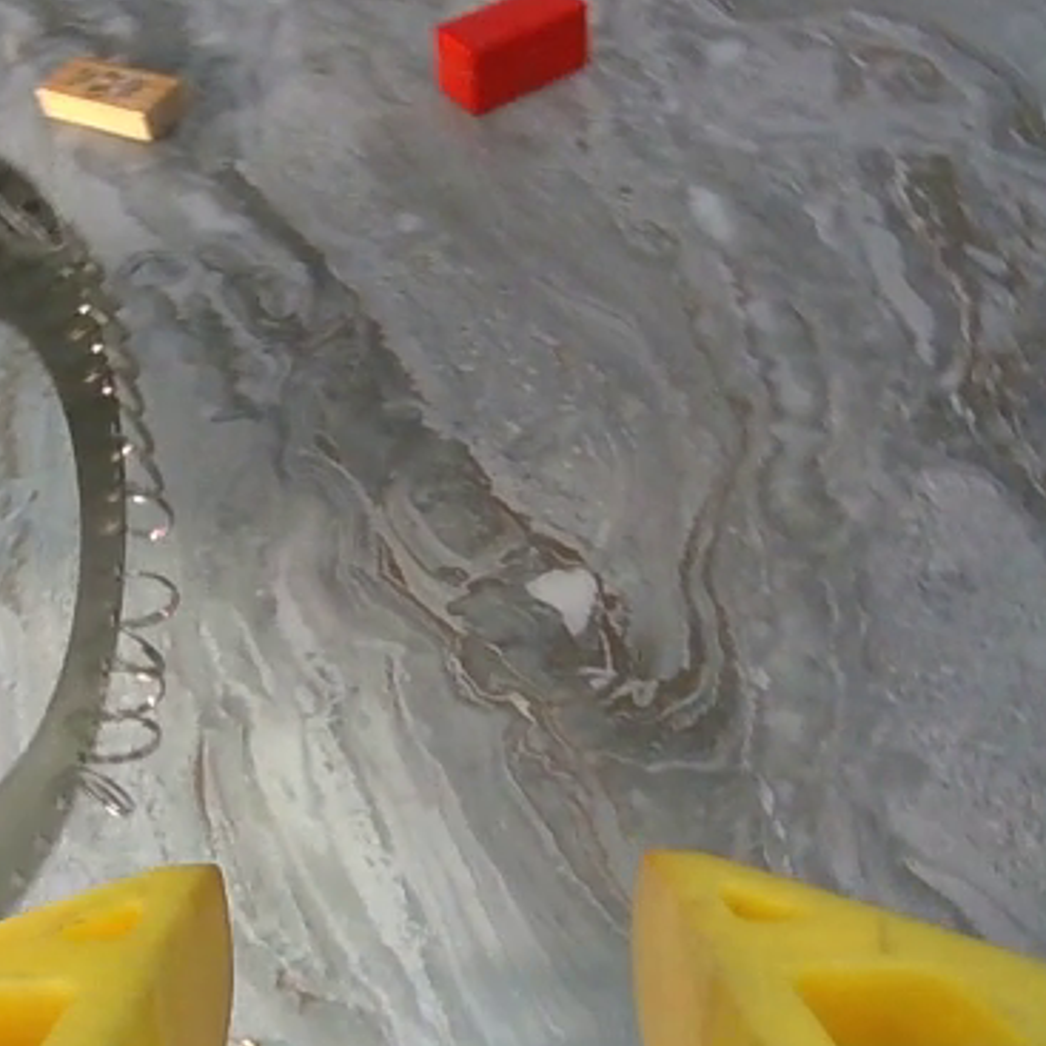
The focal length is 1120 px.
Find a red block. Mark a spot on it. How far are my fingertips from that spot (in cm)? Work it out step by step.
Where the fingertips would meet: at (432, 912), depth: about 9.3 cm
Red block: at (503, 49), depth: about 45.4 cm
Ahead = object depth - fingertip depth = 45.4 - 9.3 = 36.1 cm
Right of the fingertips: about 3.3 cm
Down from the fingertips: about -21.6 cm
Straight-line distance = sqrt(ahead^2 + right^2 + down^2) = sqrt(36.1^2 + 3.3^2 + (-21.6)^2) = 42.2 cm
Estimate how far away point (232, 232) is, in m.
0.44
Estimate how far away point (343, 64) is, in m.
0.51
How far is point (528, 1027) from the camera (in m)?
0.25
